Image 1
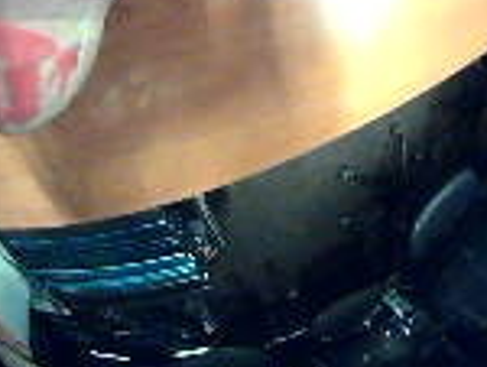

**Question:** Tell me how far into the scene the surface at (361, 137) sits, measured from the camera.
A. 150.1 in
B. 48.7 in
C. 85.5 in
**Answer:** B. 48.7 in

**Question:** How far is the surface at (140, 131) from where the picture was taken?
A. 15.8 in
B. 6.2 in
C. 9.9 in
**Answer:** B. 6.2 in

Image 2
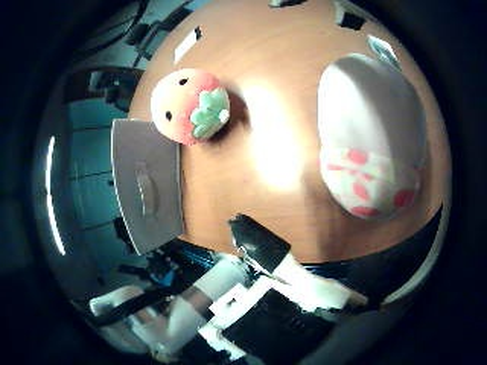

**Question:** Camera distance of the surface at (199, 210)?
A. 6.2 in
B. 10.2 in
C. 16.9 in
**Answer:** B. 10.2 in

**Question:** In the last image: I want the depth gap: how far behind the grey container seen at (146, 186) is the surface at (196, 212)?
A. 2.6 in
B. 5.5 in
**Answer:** A. 2.6 in

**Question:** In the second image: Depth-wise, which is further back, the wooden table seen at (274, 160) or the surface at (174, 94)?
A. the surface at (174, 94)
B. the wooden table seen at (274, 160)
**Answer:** B. the wooden table seen at (274, 160)

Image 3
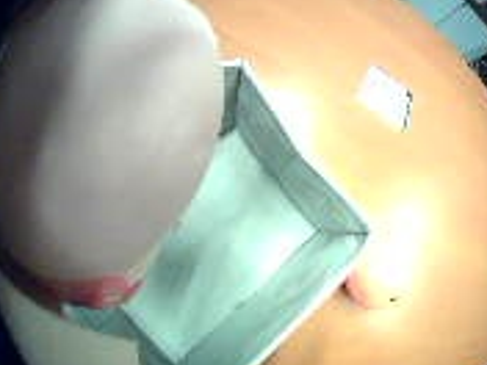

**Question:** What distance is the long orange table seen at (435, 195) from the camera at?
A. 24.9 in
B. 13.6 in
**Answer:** B. 13.6 in

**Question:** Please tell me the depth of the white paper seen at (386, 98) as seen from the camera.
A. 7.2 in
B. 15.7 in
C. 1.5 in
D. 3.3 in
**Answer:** B. 15.7 in

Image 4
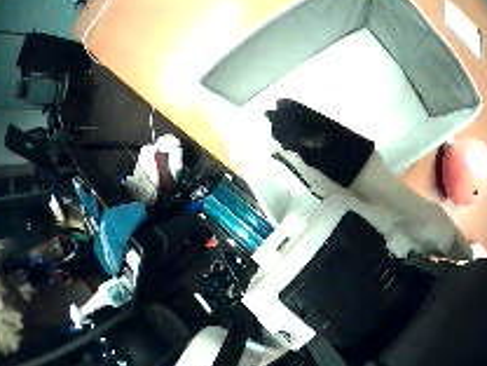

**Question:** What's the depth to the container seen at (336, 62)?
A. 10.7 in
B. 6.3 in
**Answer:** A. 10.7 in

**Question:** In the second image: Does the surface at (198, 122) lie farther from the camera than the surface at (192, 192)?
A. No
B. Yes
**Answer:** A. No

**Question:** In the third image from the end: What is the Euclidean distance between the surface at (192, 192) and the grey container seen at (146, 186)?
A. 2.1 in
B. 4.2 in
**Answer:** B. 4.2 in

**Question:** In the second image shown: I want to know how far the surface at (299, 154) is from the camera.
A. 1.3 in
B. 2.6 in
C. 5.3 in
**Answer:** C. 5.3 in

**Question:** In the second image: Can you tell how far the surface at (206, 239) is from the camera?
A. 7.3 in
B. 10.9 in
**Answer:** B. 10.9 in

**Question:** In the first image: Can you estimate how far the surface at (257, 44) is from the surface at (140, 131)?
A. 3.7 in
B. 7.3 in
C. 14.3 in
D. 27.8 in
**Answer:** A. 3.7 in

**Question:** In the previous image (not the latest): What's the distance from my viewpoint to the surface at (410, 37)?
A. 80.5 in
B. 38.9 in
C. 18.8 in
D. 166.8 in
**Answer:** C. 18.8 in

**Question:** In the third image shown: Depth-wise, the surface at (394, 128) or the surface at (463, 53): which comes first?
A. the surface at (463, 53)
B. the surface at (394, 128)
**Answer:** B. the surface at (394, 128)

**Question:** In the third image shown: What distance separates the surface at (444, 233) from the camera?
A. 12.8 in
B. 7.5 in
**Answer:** A. 12.8 in

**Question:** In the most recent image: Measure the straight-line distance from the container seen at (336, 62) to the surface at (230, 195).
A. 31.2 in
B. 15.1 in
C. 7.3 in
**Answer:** B. 15.1 in

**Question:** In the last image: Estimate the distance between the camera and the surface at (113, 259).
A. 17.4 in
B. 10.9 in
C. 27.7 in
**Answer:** A. 17.4 in

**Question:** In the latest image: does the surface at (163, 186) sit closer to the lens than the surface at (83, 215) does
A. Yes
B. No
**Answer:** B. No

